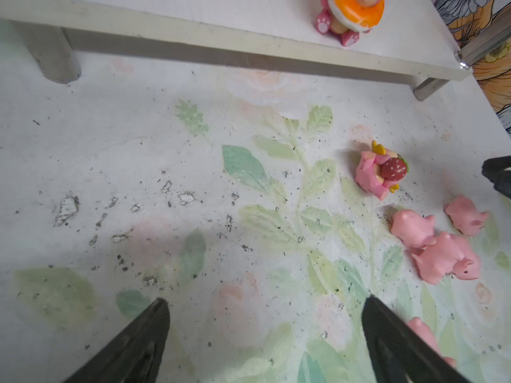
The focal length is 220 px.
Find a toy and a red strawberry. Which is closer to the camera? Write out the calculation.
Toy: pixel (348, 18), depth: about 16.8 cm
Red strawberry: pixel (393, 168), depth: about 20.5 cm
Depths: 16.8 < 20.5
Closer to the camera: toy
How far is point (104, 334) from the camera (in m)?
0.12
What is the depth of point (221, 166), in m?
0.18
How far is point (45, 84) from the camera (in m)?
0.15
